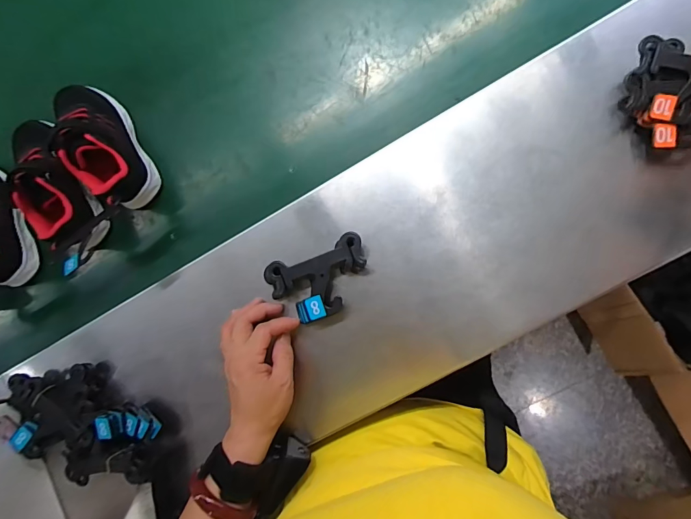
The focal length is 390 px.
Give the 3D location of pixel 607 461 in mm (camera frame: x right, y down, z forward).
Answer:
(671, 518, 995)

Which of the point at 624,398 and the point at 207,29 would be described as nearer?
the point at 207,29

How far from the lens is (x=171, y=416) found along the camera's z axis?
456mm

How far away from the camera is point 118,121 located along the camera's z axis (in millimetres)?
466

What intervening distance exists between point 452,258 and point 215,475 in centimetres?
30.8

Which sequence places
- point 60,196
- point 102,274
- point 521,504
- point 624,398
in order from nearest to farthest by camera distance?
point 521,504, point 60,196, point 102,274, point 624,398

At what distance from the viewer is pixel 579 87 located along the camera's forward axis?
390 millimetres

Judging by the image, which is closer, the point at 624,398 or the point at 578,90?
the point at 578,90

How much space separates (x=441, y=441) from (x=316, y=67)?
44.1 cm

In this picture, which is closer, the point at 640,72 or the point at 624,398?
the point at 640,72

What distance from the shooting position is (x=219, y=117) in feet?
1.526

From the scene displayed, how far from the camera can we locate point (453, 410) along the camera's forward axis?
0.441 metres

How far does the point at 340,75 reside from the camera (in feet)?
1.496

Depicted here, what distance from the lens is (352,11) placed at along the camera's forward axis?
1.513 ft

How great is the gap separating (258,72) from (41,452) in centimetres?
50.8

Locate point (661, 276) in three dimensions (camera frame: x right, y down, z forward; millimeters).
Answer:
(684, 36, 841)

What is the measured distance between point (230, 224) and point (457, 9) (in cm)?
36.0

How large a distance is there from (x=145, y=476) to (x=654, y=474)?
117.8 cm

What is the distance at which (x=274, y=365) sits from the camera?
1.275 feet

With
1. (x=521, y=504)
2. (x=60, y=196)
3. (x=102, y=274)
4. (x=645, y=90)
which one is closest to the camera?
(x=521, y=504)

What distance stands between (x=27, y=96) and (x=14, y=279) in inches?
29.79

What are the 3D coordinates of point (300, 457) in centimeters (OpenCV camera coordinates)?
(-4.6, 19.9, 39.0)

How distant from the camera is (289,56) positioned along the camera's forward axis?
0.464 meters
